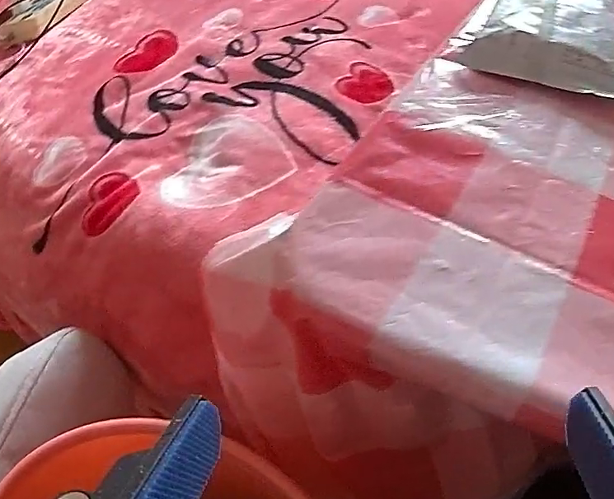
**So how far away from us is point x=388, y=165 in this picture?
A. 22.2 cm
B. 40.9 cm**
A.

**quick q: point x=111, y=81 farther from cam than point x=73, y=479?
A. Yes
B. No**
A.

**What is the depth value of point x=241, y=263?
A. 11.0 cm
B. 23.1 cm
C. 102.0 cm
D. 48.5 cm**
B.

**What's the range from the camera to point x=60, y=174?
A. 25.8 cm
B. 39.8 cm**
B.

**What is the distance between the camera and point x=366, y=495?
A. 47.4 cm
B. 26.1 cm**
B.

